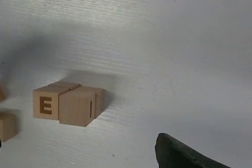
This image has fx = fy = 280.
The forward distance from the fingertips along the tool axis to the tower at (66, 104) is 96 millimetres.
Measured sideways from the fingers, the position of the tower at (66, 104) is 15 millimetres to the left.
